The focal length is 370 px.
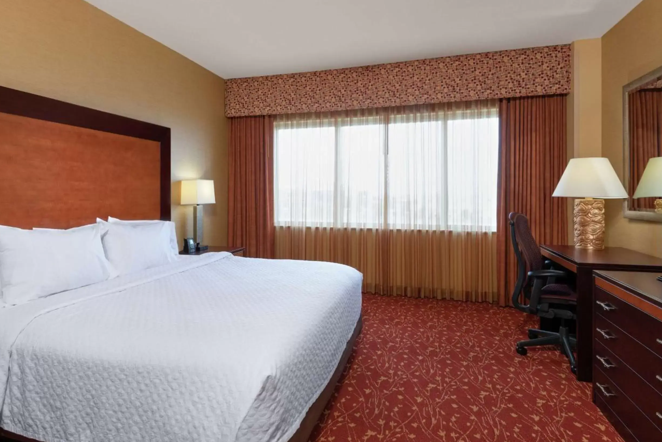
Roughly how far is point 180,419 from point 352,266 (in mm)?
3689

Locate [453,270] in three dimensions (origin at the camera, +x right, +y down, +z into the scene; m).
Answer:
(1.47, 0.58, 4.64)

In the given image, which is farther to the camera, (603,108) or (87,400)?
(603,108)

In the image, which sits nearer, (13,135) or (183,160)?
(13,135)

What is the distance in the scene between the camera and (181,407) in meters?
1.44

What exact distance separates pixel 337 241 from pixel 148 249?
8.28ft

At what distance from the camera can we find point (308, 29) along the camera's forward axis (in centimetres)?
347

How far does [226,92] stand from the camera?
501cm

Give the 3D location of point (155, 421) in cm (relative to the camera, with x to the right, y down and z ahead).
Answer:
(-70, 79, 147)

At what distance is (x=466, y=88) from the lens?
4.24 m

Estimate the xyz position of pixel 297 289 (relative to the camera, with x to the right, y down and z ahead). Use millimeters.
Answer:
(-221, 435, 2404)

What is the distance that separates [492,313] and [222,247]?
3.08 metres

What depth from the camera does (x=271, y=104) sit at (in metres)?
4.87

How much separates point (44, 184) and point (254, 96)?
9.66 ft

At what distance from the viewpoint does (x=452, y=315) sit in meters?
4.08

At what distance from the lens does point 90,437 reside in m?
1.57

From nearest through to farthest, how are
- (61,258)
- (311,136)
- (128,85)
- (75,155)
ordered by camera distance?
1. (61,258)
2. (75,155)
3. (128,85)
4. (311,136)

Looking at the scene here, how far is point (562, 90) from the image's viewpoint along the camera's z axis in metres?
4.02

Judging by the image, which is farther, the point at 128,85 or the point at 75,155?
the point at 128,85

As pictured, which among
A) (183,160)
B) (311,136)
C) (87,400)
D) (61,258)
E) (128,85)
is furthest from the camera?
(311,136)

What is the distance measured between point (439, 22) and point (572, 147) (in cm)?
197

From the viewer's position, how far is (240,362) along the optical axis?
146 centimetres

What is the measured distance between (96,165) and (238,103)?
2418 millimetres
